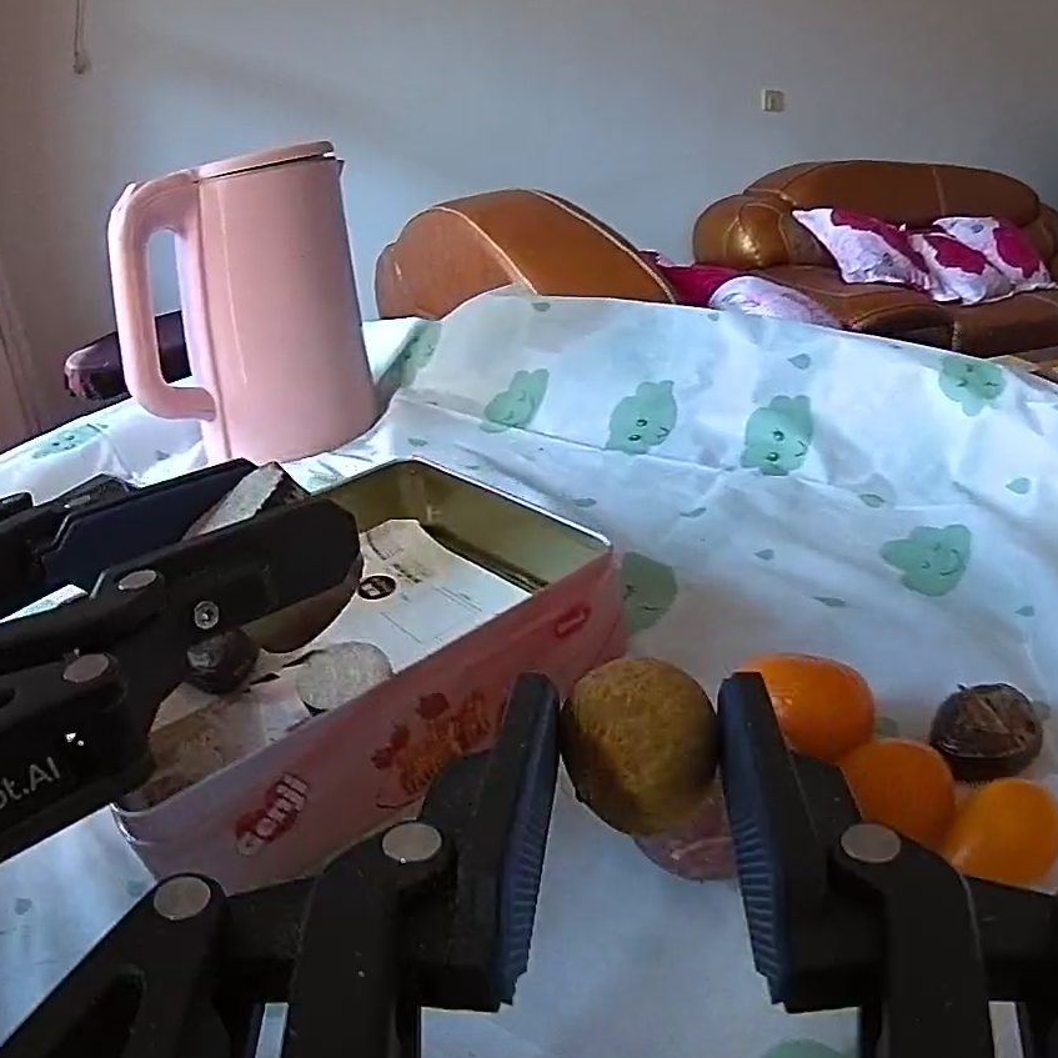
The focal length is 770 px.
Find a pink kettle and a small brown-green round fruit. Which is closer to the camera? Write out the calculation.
Pink kettle: pixel (279, 385), depth ≈ 48.3 cm
Small brown-green round fruit: pixel (638, 733), depth ≈ 11.0 cm
Compare the depths: 11.0 < 48.3
Closer: small brown-green round fruit
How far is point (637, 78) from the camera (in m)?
2.500
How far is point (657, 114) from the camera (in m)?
2.585
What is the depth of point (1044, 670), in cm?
27.4
